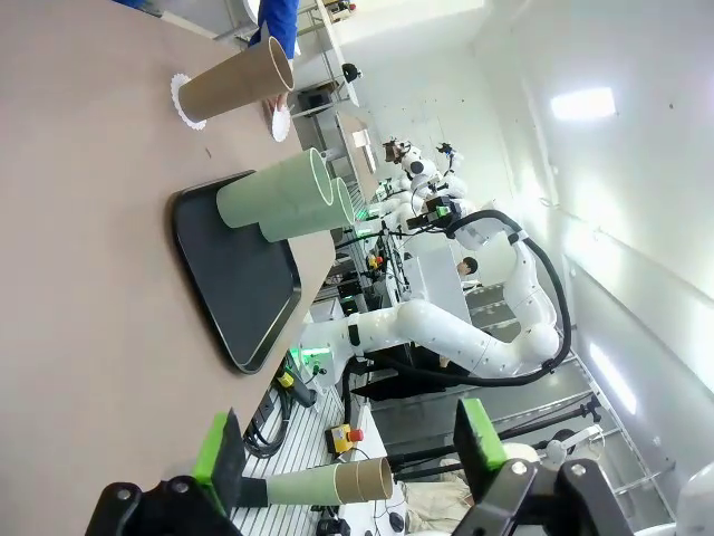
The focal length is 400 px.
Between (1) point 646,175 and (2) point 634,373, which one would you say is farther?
(2) point 634,373

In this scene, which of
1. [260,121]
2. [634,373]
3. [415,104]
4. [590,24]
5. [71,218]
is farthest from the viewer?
[415,104]

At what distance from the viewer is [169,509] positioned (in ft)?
0.271

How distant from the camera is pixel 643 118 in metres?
2.106

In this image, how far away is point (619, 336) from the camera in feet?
10.416

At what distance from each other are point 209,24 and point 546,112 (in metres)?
3.247

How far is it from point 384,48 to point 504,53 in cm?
139.5

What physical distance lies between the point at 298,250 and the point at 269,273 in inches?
7.66

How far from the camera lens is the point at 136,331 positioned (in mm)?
354

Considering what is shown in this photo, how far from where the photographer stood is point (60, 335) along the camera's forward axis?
10.30 inches

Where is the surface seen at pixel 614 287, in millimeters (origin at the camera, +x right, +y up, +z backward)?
(2335, -145, -3130)

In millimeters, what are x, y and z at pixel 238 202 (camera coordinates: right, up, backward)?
(-166, 98, -557)

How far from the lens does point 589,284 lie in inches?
144.21

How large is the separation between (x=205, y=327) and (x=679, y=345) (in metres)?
3.097

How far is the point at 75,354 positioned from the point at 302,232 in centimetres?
47.4

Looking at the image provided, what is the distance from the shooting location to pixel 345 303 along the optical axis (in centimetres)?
294.3

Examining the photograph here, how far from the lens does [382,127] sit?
5.334 metres

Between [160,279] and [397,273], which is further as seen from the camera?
[397,273]

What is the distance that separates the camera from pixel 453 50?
480.0cm

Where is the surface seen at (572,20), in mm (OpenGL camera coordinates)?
(1721, 1977, -2426)

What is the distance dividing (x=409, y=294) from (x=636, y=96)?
2.133 m

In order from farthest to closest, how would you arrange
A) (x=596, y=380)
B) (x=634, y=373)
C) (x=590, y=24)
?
(x=596, y=380), (x=634, y=373), (x=590, y=24)

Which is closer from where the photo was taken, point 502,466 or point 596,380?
point 502,466
